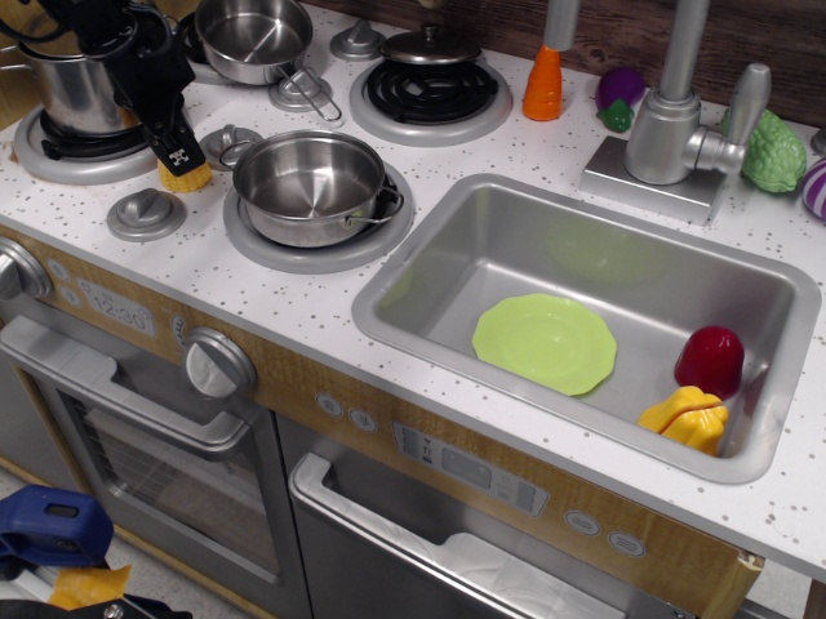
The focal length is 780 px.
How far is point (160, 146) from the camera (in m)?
0.520
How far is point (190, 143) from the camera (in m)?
0.529
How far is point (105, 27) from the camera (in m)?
0.466
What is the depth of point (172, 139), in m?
0.503
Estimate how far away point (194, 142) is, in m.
0.530
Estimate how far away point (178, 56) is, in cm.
49.7
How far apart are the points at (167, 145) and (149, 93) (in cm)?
3.7
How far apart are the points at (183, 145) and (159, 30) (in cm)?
7.7
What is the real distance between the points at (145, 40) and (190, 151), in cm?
8.5
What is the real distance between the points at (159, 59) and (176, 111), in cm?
7.2
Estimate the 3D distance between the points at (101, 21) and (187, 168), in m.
0.118
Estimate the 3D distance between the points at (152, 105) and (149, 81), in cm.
1.5
